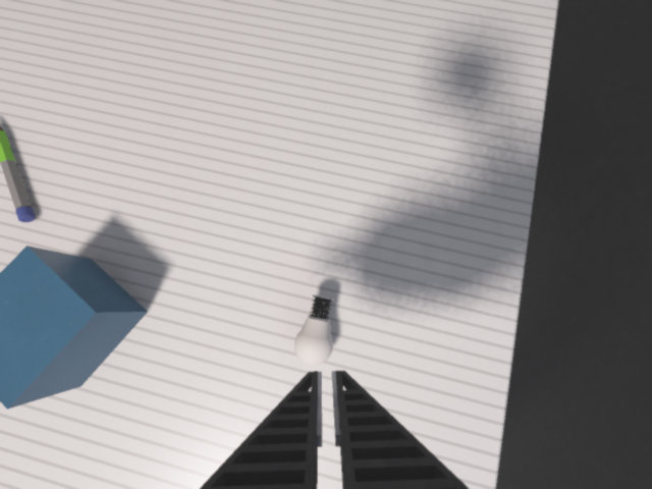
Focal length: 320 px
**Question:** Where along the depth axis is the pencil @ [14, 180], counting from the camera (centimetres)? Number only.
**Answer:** 22.1

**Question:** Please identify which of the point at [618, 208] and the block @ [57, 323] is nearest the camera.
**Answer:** block @ [57, 323]

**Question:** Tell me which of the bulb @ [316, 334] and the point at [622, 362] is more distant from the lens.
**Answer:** point at [622, 362]

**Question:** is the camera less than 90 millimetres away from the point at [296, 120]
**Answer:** No

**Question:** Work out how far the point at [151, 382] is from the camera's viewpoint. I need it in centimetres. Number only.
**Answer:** 20.0

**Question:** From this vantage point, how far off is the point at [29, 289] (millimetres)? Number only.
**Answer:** 166

